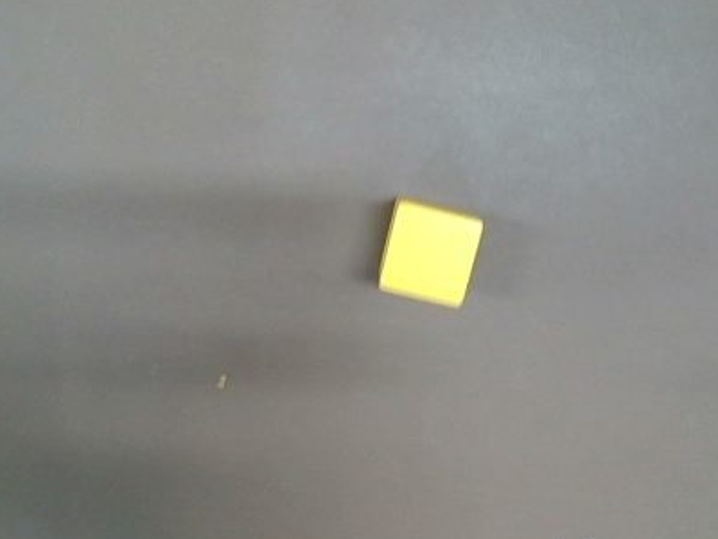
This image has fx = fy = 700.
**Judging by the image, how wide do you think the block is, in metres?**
0.053 m.

